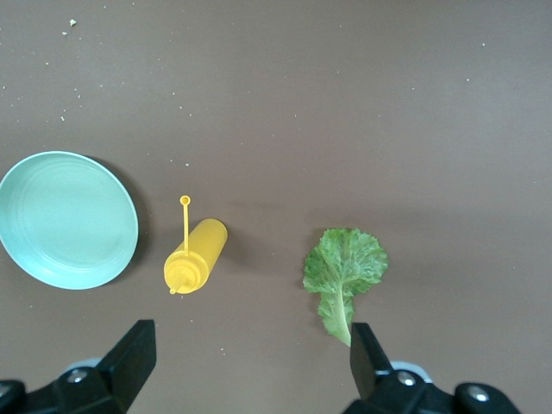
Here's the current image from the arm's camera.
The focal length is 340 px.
- If things can only be pushed leftward in the camera's view, which of the yellow bottle seen at <188, 266> or the lettuce leaf should be pushed to widen the gap between them?
- the yellow bottle
- If you cut the picture in two and binned the half without the mint-green plate seen at <70, 220>, which half, left or right, did you bin?
- right
- Looking through the camera, which side of the lettuce leaf does the yellow bottle seen at <188, 266> not sit on, left or right?
- right
- To bring the mint-green plate seen at <70, 220> to the middle of the view, should the image content be dragged right or left?
- right
